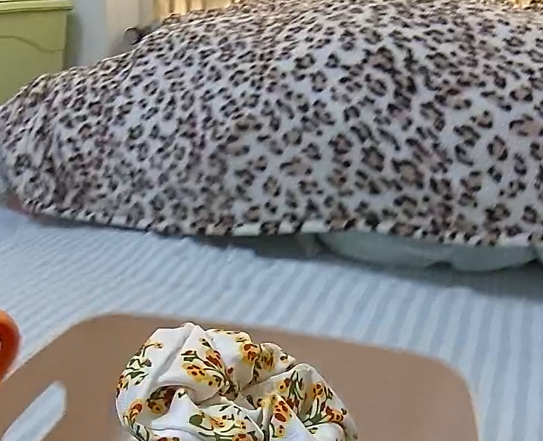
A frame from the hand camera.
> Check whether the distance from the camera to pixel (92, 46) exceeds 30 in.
Yes
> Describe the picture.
A white floral fabric item sits on a brown tray on a striped bed sheet, with a leopard-print blanket behind it.
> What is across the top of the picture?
It is a leopard-print blanket.
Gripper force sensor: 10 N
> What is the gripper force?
10 N
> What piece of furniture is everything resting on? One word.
Bed
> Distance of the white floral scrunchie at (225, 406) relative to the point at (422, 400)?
10.0 in
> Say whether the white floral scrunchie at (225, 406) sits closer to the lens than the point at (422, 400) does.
Yes
